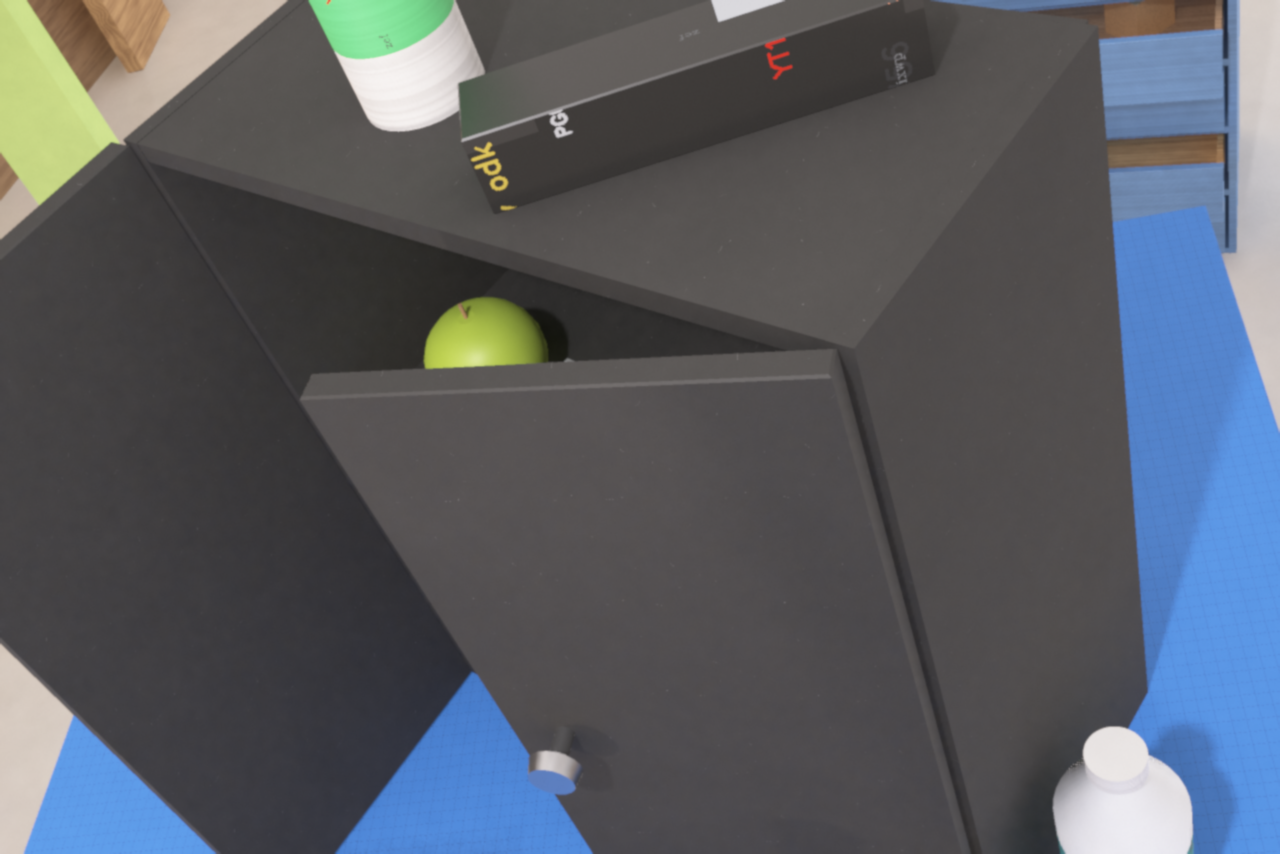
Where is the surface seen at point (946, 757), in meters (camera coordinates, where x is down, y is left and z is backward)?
(0.157, -0.146, -0.707)

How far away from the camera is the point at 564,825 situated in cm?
98.8

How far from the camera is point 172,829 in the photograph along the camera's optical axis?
1078 millimetres

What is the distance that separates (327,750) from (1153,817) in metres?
0.530

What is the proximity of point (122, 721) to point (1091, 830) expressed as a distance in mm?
531

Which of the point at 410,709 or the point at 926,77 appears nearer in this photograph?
the point at 926,77

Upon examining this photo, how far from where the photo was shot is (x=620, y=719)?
716 mm

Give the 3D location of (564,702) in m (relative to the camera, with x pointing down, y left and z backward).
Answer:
(0.133, 0.036, -0.715)

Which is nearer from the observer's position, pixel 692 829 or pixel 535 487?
pixel 535 487

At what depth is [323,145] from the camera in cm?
70.0

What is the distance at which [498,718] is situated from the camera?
1.063m

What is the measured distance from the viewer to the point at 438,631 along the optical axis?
105.2 centimetres

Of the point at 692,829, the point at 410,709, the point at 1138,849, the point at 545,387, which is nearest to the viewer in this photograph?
the point at 545,387

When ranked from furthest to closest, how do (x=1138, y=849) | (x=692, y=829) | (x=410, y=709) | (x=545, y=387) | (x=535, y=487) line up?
(x=410, y=709) → (x=692, y=829) → (x=1138, y=849) → (x=535, y=487) → (x=545, y=387)

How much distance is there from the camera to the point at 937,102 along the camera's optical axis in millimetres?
589

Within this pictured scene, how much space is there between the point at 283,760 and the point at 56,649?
20.6 centimetres

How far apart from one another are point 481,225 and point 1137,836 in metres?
0.437

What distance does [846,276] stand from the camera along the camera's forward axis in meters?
0.535

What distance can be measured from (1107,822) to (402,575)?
487mm

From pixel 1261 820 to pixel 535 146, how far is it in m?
0.588

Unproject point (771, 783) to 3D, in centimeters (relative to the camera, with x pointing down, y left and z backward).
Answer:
(17.6, -6.5, -73.3)

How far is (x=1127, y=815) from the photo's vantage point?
72.8 centimetres
